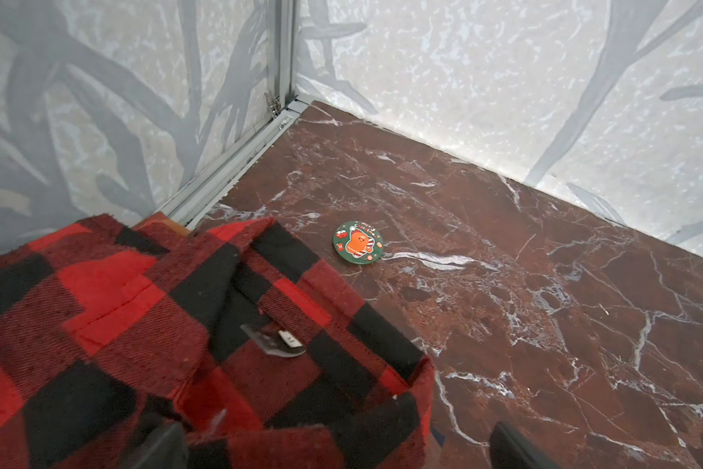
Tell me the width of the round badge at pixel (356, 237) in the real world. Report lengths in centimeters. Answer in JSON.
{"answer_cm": 4.9}

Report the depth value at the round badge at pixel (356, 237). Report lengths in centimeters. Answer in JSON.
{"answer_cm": 29.8}

